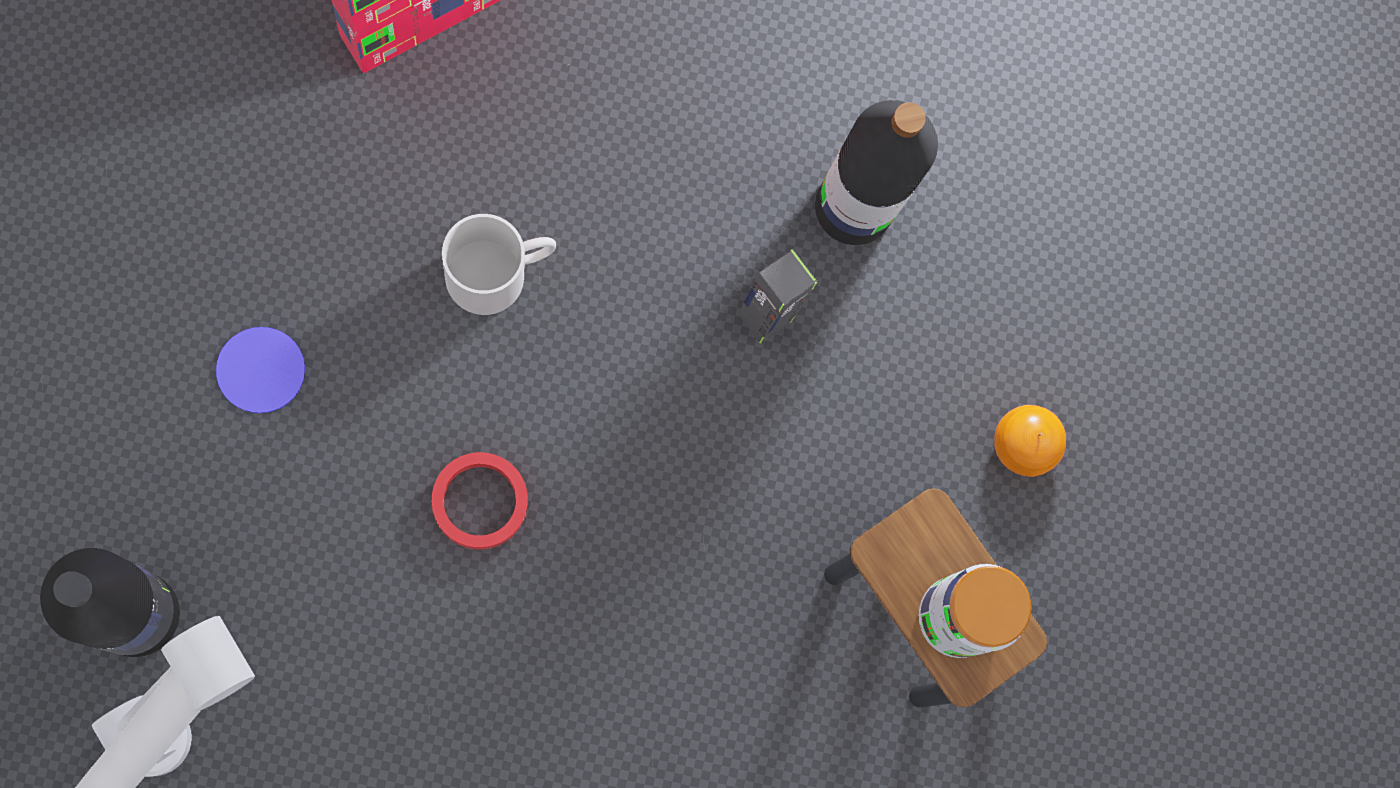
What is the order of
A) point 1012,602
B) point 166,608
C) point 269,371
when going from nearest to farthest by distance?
point 1012,602 → point 166,608 → point 269,371

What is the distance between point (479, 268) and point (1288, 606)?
95.2 cm

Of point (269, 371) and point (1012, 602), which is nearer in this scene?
point (1012, 602)

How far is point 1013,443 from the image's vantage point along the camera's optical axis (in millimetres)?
2093

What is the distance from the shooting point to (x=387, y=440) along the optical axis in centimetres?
209.3

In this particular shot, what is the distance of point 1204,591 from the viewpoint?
214.8 cm

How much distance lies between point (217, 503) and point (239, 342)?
172mm

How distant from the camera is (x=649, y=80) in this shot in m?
2.193

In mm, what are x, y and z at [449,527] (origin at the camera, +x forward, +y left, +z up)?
(2059, 261, -139)

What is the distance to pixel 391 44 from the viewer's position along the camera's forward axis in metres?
2.130

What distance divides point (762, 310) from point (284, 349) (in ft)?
1.669

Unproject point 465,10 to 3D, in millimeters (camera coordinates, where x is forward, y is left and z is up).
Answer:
(2161, 256, 419)

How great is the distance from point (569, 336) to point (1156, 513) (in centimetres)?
66.8

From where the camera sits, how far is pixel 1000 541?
2.136 m

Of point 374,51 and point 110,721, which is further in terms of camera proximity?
point 374,51

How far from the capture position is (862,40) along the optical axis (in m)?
2.226

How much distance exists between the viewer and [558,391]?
2120 mm
